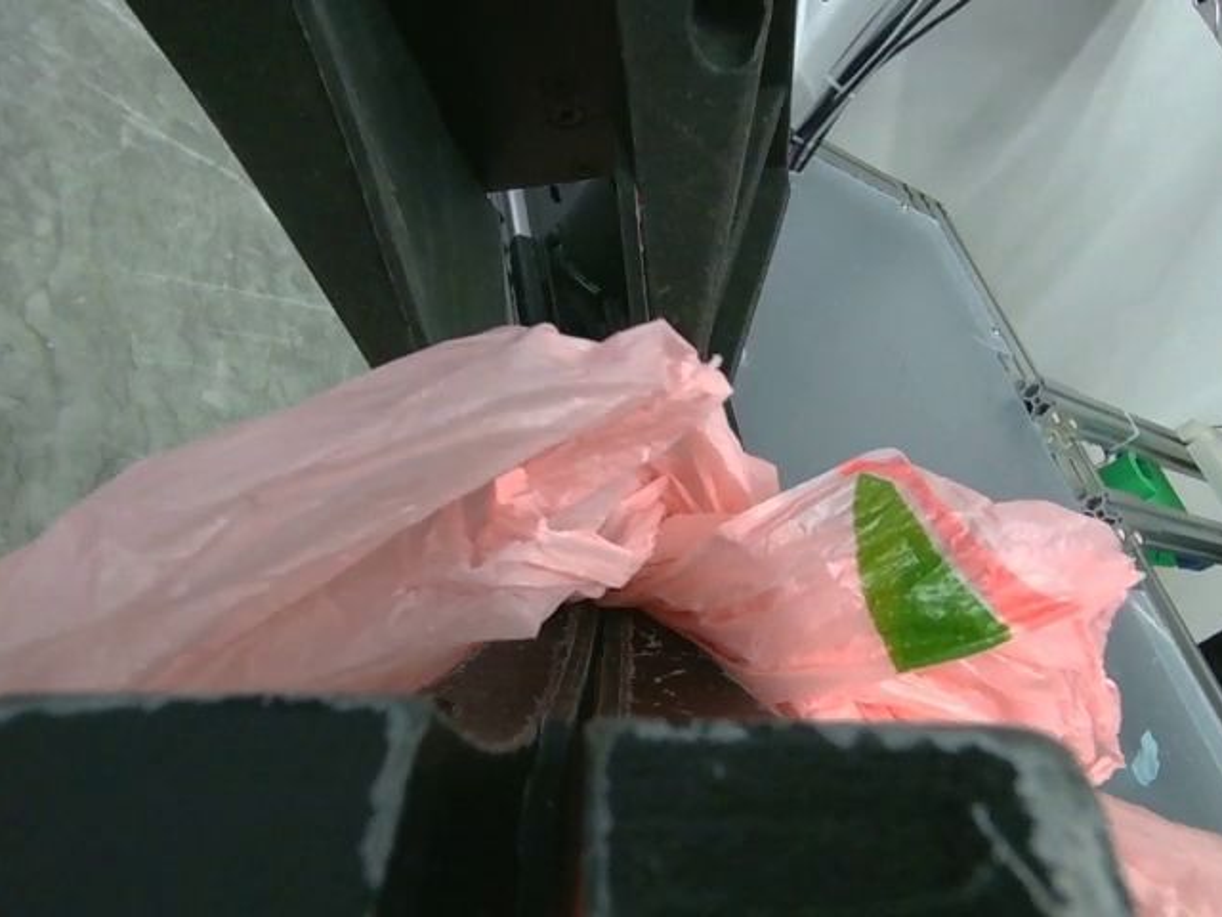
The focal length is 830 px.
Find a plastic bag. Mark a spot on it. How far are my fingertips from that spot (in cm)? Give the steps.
Where the fingertips would meet: at (615, 560), depth ≈ 14.9 cm
Plastic bag: at (890, 597), depth ≈ 8.7 cm
Ahead = object depth - fingertip depth = 8.7 - 14.9 = -6.2 cm
Right of the fingertips ≈ 3.2 cm
Down from the fingertips ≈ -0.3 cm
Straight-line distance = sqrt(ahead^2 + right^2 + down^2) = sqrt((-6.2)^2 + 3.2^2 + (-0.3)^2) = 7.0 cm
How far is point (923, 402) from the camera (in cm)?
62.7
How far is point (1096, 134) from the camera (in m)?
1.14
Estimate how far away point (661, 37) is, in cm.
8.7
